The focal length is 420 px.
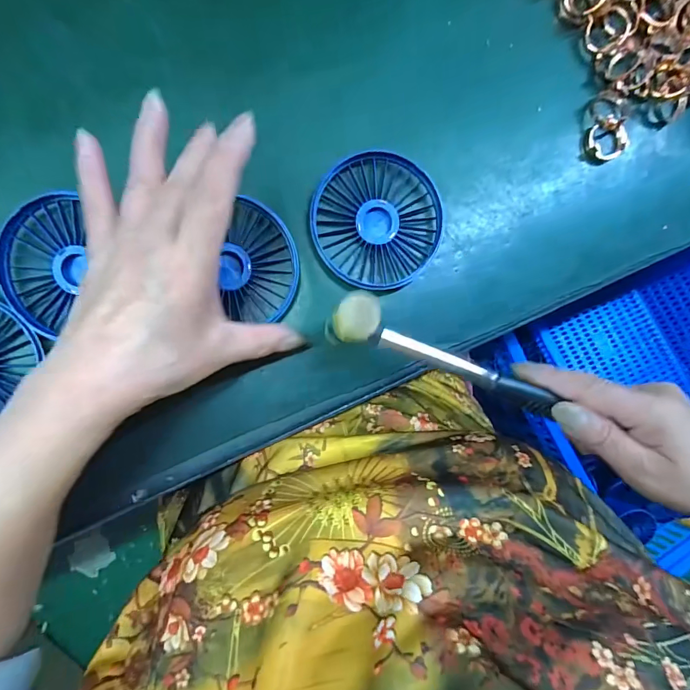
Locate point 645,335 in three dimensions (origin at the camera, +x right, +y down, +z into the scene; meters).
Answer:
(0.543, -0.011, 0.770)

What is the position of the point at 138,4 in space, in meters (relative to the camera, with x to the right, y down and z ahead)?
(-0.128, -0.206, 0.283)

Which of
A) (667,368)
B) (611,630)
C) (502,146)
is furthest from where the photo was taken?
(667,368)

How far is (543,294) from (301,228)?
7.24 inches

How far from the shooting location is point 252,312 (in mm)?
289

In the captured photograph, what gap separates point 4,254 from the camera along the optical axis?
0.262 m

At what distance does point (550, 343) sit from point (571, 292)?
49.3cm

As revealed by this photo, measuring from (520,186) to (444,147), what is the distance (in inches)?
2.46

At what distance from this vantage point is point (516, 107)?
12.41 inches

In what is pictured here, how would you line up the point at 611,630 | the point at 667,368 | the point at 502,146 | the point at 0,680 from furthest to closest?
the point at 667,368
the point at 502,146
the point at 0,680
the point at 611,630

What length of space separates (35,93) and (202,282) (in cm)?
18.1

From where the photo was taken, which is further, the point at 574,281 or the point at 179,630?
the point at 574,281

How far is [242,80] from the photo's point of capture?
0.292 m

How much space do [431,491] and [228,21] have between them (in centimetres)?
31.3

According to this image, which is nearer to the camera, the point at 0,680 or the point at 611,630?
the point at 611,630

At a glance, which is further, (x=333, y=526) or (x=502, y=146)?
(x=502, y=146)

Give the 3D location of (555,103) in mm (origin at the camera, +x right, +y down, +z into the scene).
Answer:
(149, -168, 320)

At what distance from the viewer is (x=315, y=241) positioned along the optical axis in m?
0.292

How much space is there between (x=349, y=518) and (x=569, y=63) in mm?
343

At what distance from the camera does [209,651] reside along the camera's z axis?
0.161 meters

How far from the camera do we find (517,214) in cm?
31.5

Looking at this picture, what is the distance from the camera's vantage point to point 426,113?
301 mm

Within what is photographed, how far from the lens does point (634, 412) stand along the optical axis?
0.239 m
